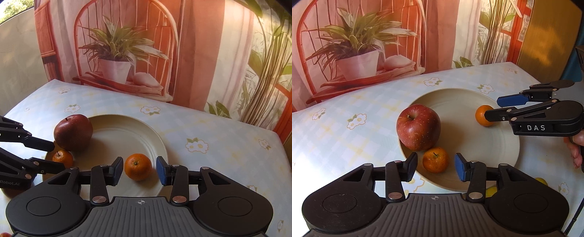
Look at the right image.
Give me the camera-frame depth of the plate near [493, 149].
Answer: ~20.7 cm
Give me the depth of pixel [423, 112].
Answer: ~17.4 cm
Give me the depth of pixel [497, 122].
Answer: ~23.6 cm
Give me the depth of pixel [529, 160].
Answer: ~19.6 cm
